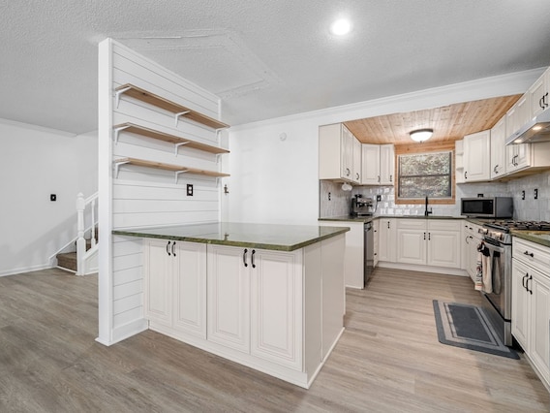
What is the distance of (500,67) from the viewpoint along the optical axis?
248 cm

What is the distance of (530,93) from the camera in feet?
7.84

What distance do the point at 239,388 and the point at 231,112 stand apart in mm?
3435

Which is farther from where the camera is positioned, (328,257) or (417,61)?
(417,61)

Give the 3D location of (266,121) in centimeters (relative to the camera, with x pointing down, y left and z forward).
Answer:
(-136, 12, 424)

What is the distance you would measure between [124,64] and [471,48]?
9.94 ft

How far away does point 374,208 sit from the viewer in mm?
5144

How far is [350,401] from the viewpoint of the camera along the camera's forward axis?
151cm

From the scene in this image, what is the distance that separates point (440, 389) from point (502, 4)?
2567mm

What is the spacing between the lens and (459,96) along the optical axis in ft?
9.38

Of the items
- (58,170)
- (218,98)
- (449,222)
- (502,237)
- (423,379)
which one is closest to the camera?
(423,379)

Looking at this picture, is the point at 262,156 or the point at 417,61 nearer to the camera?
the point at 417,61

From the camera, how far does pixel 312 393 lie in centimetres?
159

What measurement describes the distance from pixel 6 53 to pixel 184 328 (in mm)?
2966

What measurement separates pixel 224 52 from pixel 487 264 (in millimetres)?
3068

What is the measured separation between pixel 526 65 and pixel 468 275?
290 cm

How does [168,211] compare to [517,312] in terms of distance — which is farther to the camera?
[168,211]

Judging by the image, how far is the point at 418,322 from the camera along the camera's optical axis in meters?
2.48

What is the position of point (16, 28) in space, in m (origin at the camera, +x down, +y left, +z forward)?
(-1.40, 2.03, 2.17)

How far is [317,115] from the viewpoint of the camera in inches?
151

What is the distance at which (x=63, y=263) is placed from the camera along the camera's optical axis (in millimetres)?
4737

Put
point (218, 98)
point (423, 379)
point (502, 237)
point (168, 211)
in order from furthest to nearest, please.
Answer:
point (218, 98)
point (168, 211)
point (502, 237)
point (423, 379)

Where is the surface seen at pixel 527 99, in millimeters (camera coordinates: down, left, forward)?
(-1031, -2433, 2444)
